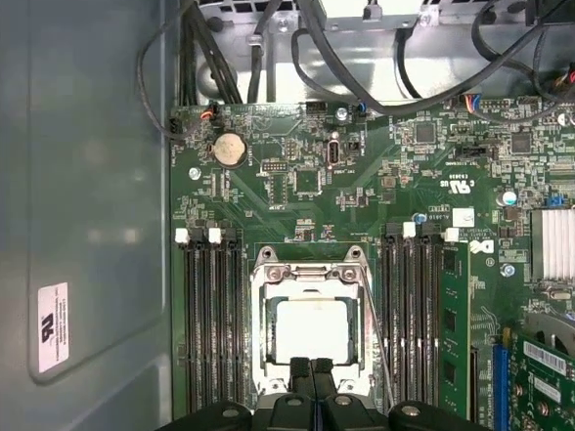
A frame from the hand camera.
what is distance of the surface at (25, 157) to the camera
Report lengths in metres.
0.13 m.
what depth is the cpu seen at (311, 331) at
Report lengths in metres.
0.23 m.
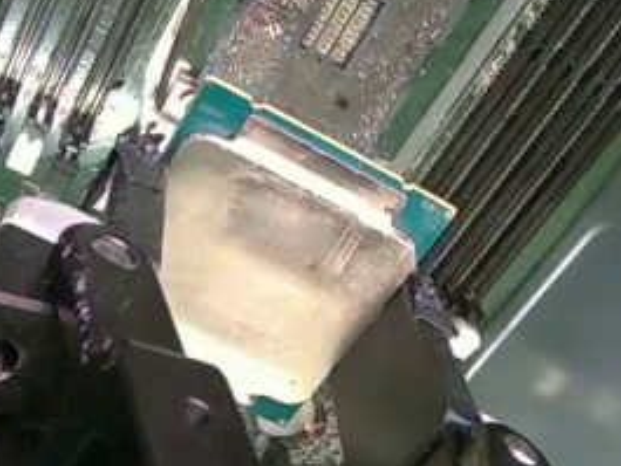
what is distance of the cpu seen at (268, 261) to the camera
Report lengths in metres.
0.15 m.
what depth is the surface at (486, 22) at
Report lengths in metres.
0.24 m.
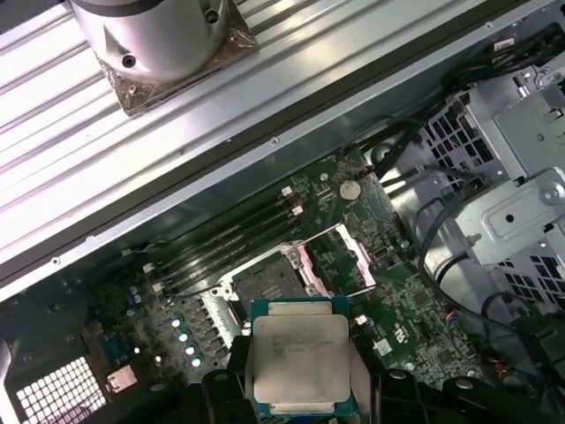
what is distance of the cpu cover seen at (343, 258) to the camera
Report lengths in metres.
0.34 m.
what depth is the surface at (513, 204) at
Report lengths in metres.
0.25 m.
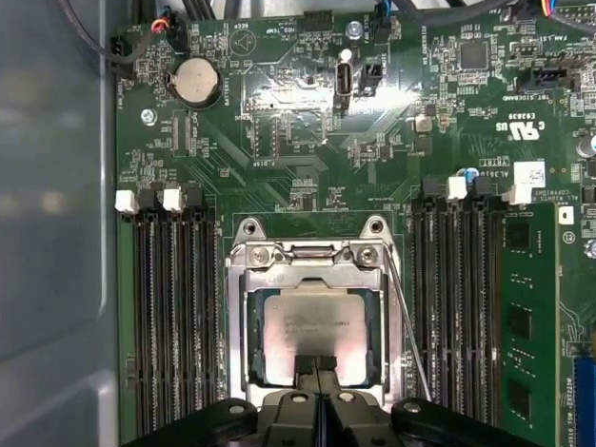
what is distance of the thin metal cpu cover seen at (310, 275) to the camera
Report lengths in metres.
0.16 m.
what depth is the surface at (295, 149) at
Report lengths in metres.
0.17 m.
